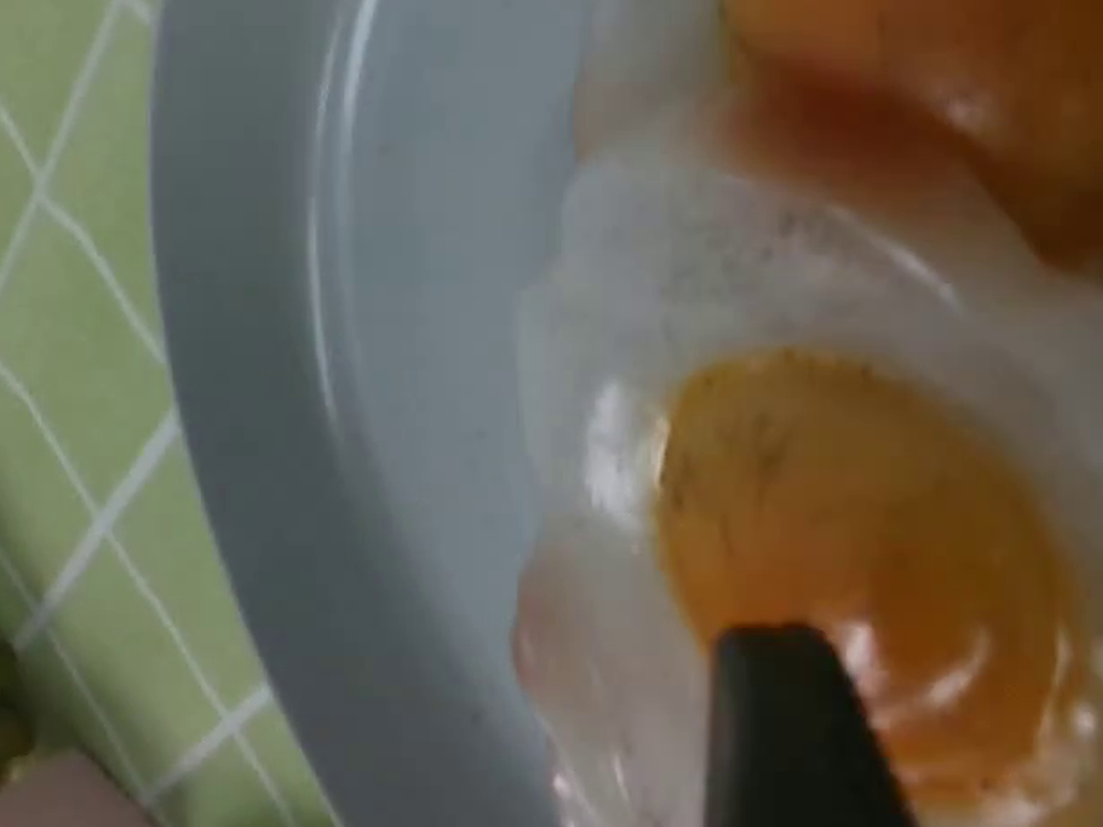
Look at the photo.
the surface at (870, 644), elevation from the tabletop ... 0.024 meters
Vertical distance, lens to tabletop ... 0.116 meters
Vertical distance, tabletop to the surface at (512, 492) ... 0.000 meters
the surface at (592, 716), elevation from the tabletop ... 0.020 meters
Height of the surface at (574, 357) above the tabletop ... 0.017 meters
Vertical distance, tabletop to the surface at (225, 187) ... 0.015 meters
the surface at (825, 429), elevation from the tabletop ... 0.020 meters
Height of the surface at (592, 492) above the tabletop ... 0.017 meters
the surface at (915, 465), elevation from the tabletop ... 0.020 meters
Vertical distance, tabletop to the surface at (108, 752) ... 0.000 meters
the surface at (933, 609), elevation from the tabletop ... 0.022 meters
